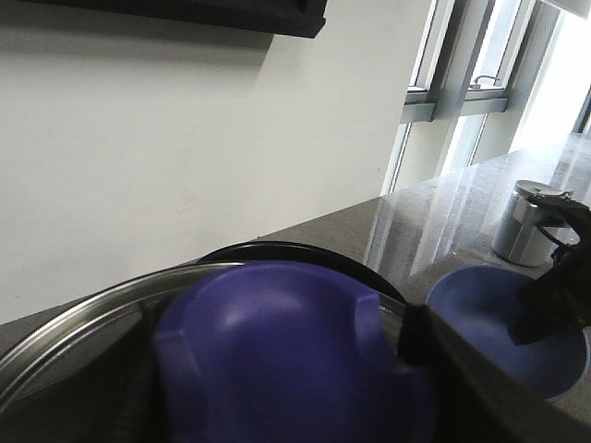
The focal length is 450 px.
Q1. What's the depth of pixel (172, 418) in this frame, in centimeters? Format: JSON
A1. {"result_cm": 7.8}

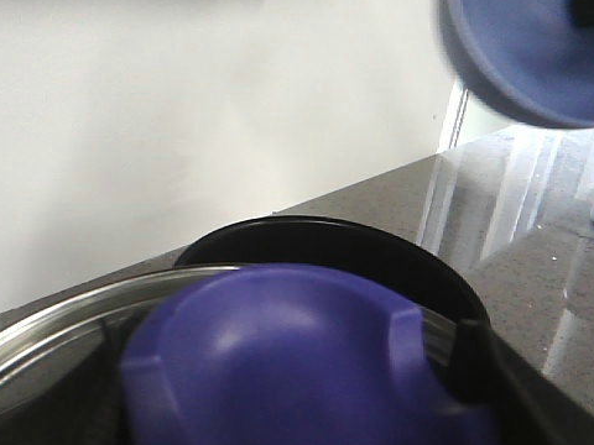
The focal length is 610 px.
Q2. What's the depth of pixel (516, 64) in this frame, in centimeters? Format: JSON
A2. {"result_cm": 36.3}

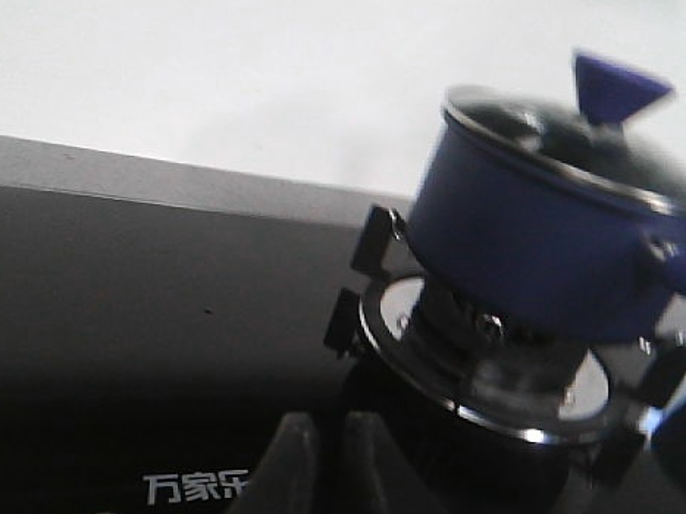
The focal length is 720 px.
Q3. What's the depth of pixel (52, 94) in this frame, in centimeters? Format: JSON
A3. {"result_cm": 53.3}

